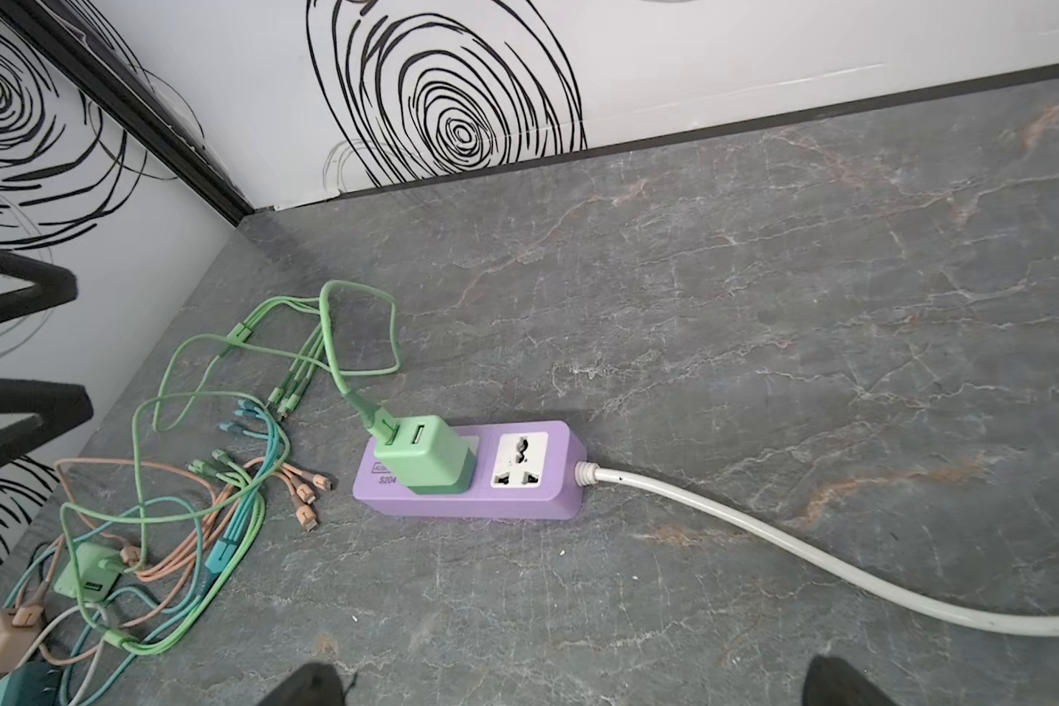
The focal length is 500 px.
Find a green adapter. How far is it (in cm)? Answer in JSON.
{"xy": [426, 454], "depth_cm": 27.4}
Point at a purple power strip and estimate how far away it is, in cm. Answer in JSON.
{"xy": [550, 501], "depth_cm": 28.5}
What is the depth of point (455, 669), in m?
0.287
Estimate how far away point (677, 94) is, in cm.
45.1
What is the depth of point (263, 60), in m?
0.561
